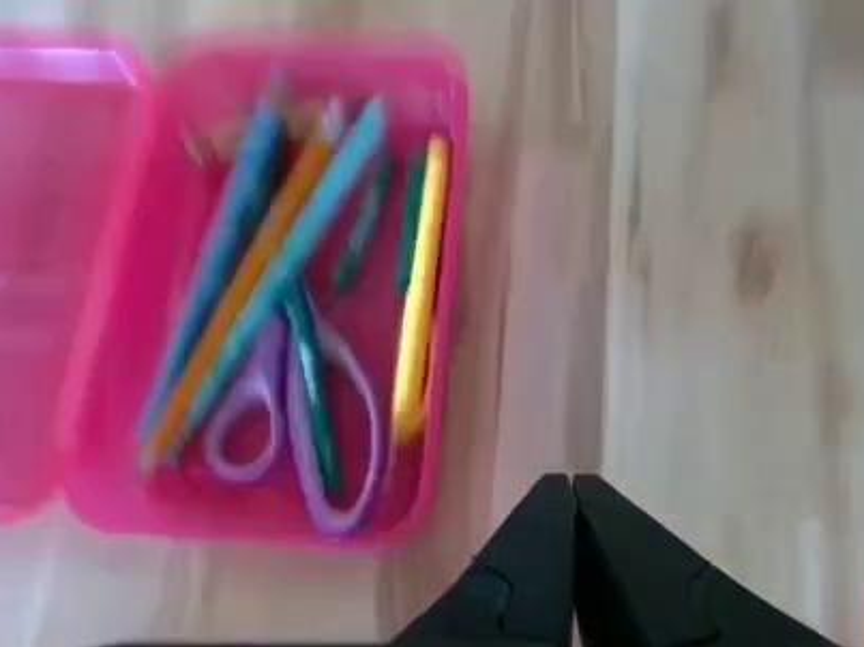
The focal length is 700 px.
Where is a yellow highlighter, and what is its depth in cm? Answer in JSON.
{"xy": [416, 318], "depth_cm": 30.0}
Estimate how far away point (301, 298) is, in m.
0.309
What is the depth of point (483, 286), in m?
0.316
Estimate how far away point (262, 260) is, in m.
0.313
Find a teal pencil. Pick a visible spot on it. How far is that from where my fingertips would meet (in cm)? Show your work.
Where the fingertips would meet: pixel (579, 513), depth ≈ 11.0 cm
Teal pencil: pixel (361, 146), depth ≈ 33.3 cm
Forward = object depth - fingertip depth = 33.3 - 11.0 = 22.3 cm
Right of the fingertips ≈ -8.4 cm
Down from the fingertips ≈ -13.7 cm
Total distance = sqrt(forward^2 + right^2 + down^2) = sqrt(22.3^2 + (-8.4)^2 + (-13.7)^2) = 27.5 cm
